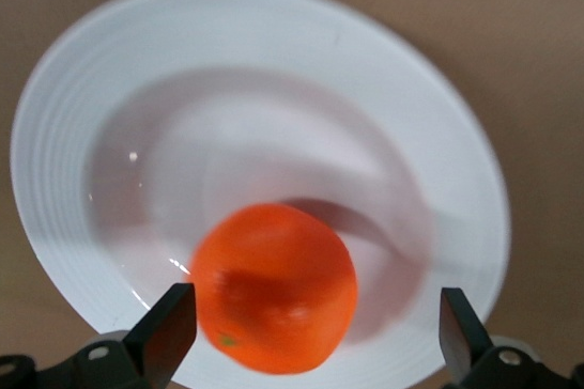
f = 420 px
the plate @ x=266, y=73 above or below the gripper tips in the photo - above
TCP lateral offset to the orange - 0.6 inches left
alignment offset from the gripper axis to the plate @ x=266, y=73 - 0.8 inches left, then 3.7 inches up
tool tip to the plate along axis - 0.3 inches
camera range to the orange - 6.1 inches
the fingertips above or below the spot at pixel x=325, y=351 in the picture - above
